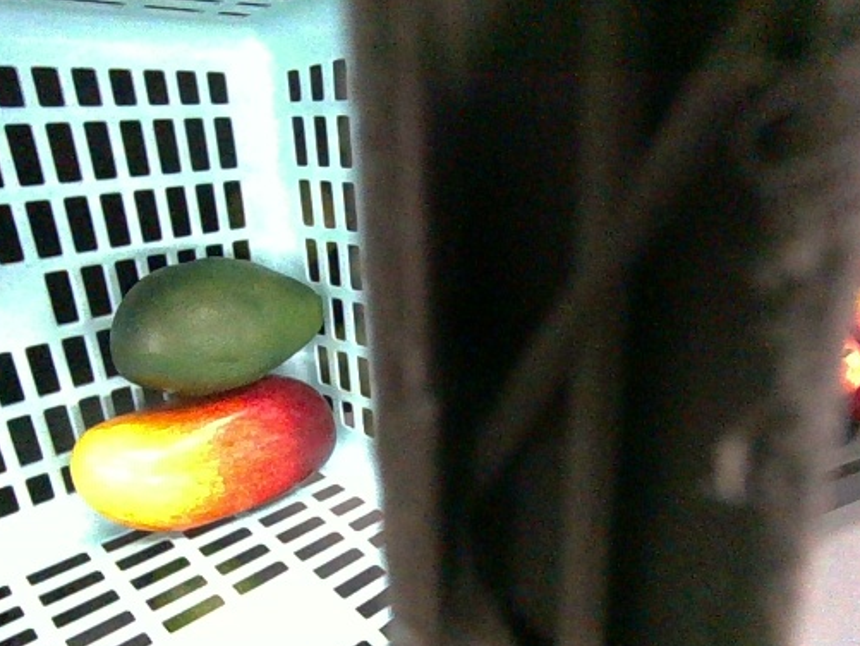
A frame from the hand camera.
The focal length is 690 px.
How long is the mango please?
Options: 11.0 centimetres | 42.3 centimetres | 21.5 centimetres | 83.2 centimetres
11.0 centimetres
How long is the avocado please?
Options: 18.4 centimetres | 4.4 centimetres | 9.0 centimetres
9.0 centimetres
How wide is the avocado where the fingers would close on it?
Options: 5.7 centimetres | 11.1 centimetres
5.7 centimetres
How much jaw opening does the mango require?
Options: 3.0 centimetres | 5.2 centimetres
5.2 centimetres
How far from the mango at pixel (205, 454) is the avocado at pixel (215, 325)?
Options: 8.7 centimetres | 5.4 centimetres
5.4 centimetres
